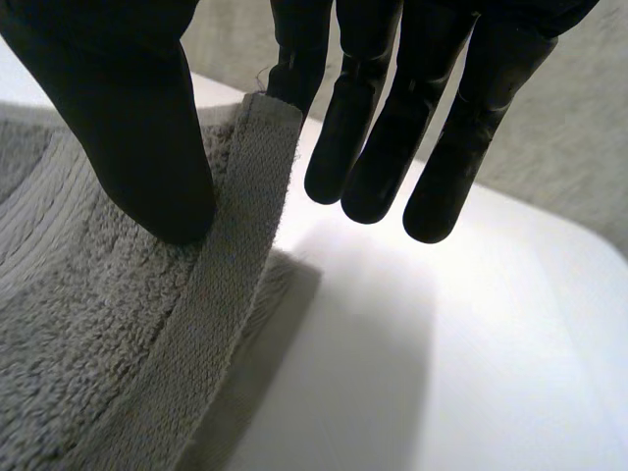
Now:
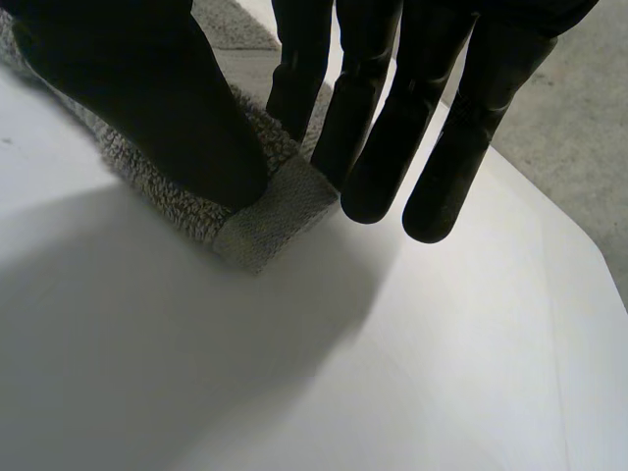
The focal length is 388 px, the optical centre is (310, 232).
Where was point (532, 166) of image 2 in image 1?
[518, 188]
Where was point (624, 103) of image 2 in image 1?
[589, 105]
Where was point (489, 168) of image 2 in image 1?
[476, 211]
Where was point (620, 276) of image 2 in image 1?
out of view
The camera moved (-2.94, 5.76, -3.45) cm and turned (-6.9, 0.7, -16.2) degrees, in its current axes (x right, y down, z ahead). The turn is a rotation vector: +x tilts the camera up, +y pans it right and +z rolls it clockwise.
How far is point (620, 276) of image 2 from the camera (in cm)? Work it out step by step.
Match in image 1: out of view, so can't triangulate
Estimated depth: about 58.1 cm
